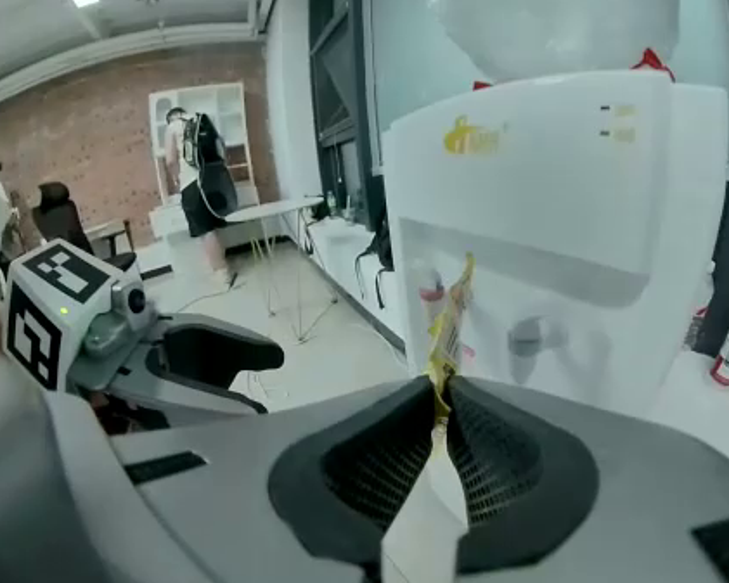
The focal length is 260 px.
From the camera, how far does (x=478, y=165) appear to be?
160 millimetres

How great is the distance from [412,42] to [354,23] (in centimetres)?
59.8

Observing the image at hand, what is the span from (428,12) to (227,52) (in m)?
3.217

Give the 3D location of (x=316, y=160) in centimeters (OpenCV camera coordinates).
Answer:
(-51.0, -122.2, 235.9)

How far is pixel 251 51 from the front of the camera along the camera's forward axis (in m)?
2.607

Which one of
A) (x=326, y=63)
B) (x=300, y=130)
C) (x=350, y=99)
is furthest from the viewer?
(x=300, y=130)

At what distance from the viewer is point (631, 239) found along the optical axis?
0.087 meters

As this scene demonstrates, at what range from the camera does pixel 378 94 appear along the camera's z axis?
4.375ft

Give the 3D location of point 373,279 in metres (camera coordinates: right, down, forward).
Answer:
(0.040, -0.056, 1.270)

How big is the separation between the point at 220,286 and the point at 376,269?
187.2 cm

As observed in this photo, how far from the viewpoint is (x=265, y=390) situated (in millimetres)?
1253

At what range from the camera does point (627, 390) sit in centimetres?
12.5

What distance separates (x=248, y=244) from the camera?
135.28 inches

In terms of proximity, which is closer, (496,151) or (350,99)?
(496,151)

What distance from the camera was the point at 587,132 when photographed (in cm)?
8.5

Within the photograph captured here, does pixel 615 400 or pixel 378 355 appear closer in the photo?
pixel 615 400

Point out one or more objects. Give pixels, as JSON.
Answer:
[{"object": "sachet", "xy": [445, 313]}]

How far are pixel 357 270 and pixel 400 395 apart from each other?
4.310 feet
